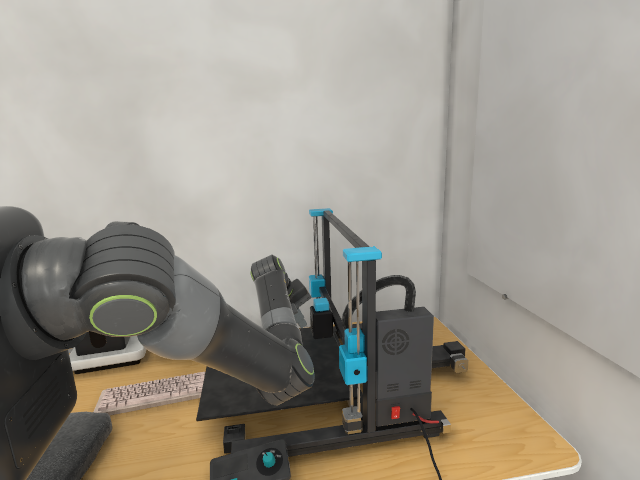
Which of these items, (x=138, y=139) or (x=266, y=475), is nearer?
(x=266, y=475)

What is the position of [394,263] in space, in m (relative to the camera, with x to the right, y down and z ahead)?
(0.304, 0.096, 1.597)

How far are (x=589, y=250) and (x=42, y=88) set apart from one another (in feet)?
5.271

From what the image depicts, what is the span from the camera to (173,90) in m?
1.307

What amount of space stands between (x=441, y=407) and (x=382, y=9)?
1293 mm

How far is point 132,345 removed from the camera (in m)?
1.339

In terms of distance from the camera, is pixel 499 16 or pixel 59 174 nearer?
pixel 499 16

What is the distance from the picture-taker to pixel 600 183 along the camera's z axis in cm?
82.9

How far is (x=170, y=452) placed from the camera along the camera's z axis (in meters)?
0.941

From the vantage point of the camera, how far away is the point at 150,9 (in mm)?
1240

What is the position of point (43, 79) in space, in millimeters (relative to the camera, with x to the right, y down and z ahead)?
(-874, -507, 1237)

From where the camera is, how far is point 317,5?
51.91 inches

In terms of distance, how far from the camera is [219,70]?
131.6 centimetres

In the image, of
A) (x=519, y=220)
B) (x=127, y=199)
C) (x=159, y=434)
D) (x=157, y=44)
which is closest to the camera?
(x=159, y=434)

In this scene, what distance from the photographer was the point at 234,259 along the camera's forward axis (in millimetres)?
1480

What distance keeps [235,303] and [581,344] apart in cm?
112.1

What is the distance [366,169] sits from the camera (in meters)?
1.483

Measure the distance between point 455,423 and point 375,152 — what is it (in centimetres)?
93.8

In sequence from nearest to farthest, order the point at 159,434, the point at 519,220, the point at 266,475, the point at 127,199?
the point at 266,475 → the point at 159,434 → the point at 519,220 → the point at 127,199

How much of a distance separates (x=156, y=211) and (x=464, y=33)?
1233 mm

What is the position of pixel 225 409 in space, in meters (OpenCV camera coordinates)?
(-0.229, 0.412, 0.950)

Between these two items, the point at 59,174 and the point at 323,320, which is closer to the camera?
the point at 323,320

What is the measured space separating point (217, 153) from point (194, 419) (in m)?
0.852
